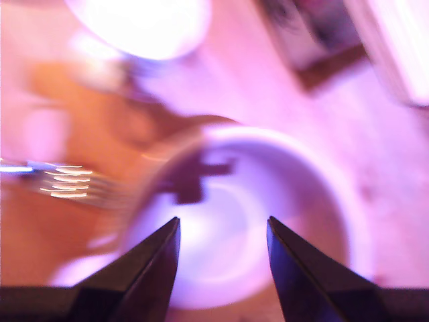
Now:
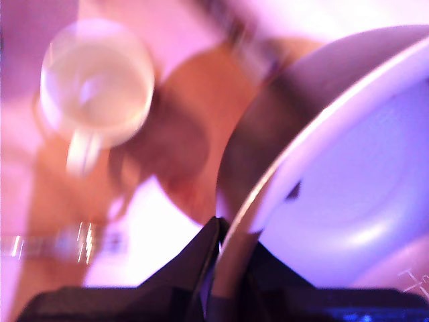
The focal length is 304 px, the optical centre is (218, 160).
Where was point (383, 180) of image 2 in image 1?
out of view
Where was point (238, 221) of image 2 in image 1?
moved
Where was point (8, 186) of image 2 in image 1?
[6, 87]
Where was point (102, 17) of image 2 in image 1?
out of view
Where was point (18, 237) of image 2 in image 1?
out of view
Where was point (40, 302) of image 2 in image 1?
on the gripper
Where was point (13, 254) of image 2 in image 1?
out of view
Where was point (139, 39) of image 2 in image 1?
out of view
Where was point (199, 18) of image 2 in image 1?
out of view
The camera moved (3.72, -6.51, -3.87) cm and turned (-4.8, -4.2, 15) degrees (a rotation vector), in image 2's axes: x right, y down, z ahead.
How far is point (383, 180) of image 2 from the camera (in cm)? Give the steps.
In image 1: out of view, so can't triangulate
Depth by eye ≈ 18.5 cm
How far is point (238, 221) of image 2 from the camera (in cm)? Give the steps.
In image 1: it moved, so can't triangulate
Depth by eye ≈ 8.3 cm
